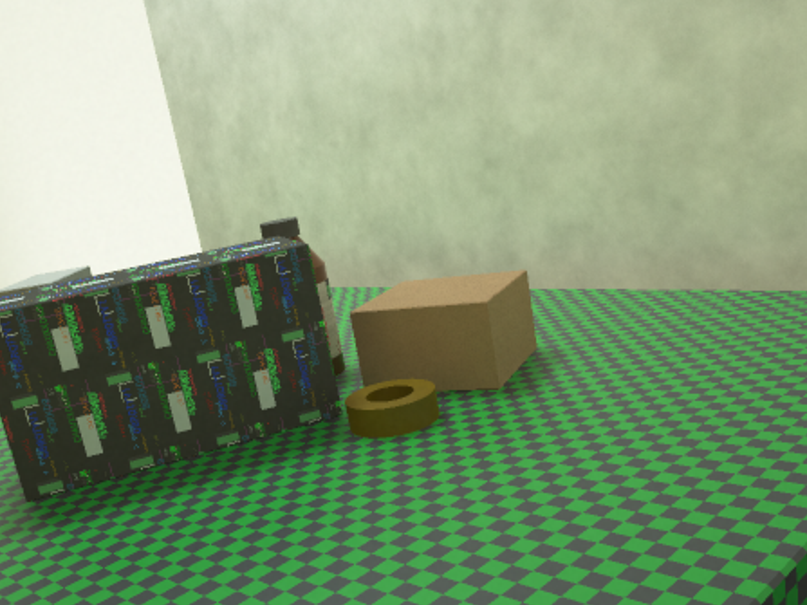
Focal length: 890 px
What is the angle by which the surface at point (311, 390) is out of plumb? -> Around 0°
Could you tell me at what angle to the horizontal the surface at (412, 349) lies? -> Around 90°
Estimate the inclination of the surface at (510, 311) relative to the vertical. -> Around 0°
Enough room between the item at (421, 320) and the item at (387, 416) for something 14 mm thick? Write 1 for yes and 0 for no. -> 1
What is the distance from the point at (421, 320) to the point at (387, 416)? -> Around 92 mm
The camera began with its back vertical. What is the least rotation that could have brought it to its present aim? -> Around 11°
